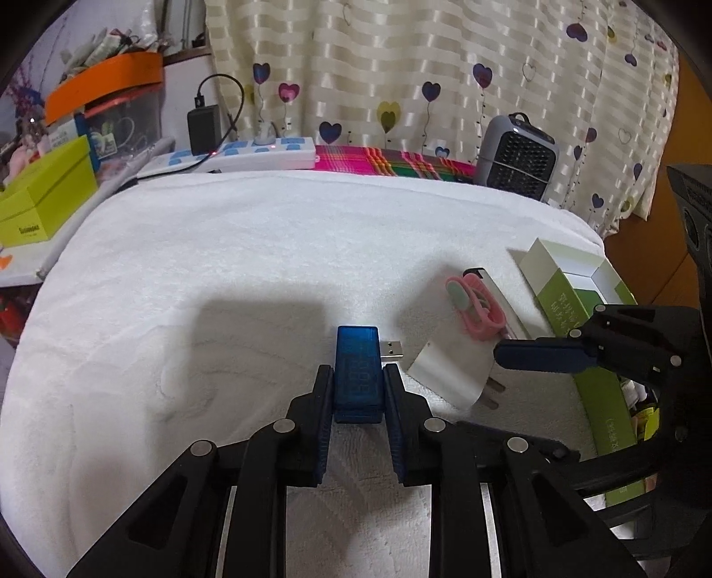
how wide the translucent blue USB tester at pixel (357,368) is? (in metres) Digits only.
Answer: 0.020
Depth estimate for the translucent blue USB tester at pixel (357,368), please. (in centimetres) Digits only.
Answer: 11.6
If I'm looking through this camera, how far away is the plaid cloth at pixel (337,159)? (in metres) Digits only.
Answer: 0.363
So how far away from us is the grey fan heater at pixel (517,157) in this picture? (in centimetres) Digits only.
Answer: 28.6
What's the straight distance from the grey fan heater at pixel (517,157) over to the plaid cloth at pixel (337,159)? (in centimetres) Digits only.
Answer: 25.9
